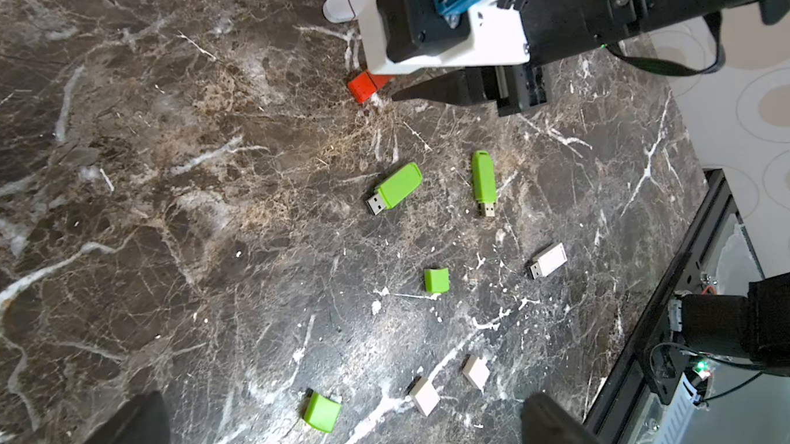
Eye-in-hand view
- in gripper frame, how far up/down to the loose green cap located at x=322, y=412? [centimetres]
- down by 13.1cm
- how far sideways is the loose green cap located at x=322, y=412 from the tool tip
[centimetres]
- left by 1.1cm
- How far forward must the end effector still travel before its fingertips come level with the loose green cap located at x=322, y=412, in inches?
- 3.7in
